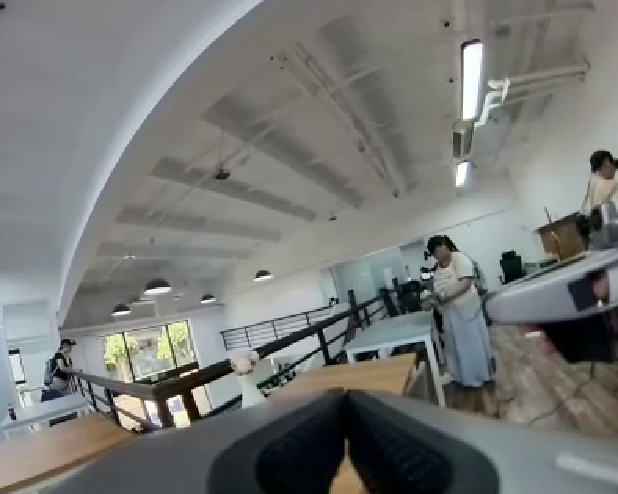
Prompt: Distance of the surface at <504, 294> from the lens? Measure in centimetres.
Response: 13.5 centimetres

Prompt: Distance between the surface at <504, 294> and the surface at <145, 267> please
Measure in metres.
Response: 7.982 metres

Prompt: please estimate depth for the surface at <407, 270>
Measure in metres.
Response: 5.693 metres

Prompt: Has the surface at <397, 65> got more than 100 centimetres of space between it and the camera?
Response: Yes

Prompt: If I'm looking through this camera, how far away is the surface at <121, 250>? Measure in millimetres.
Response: 4923 millimetres

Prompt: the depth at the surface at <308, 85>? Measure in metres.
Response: 2.362 metres

